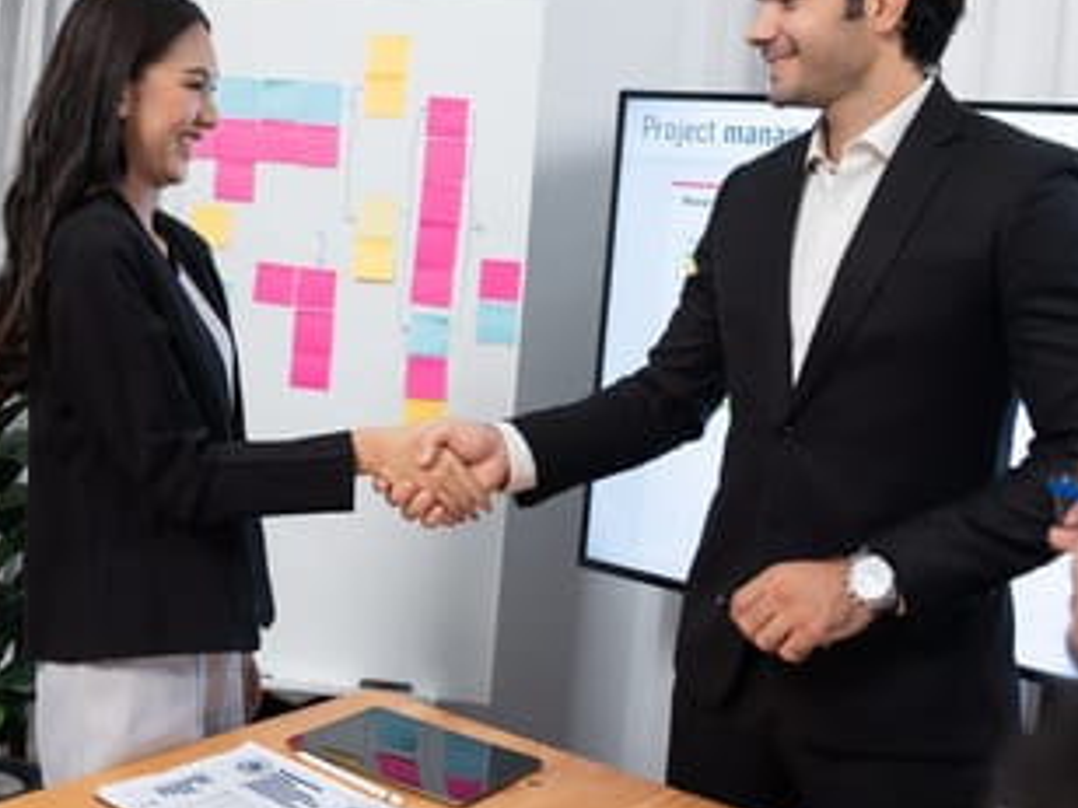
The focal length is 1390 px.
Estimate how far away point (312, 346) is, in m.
3.19
